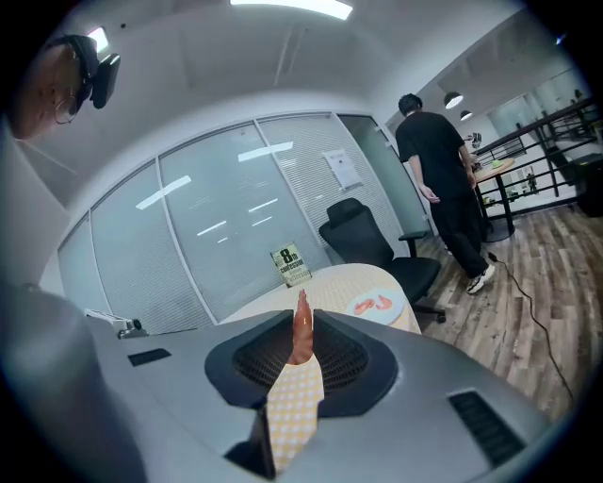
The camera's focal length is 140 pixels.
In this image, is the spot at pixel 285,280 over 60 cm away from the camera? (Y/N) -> Y
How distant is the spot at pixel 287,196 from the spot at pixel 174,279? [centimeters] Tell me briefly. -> It's about 119.5 cm.
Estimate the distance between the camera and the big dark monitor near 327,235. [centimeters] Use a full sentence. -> I can't find the big dark monitor in this picture.
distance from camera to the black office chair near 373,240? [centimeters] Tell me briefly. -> Its depth is about 113.0 cm.
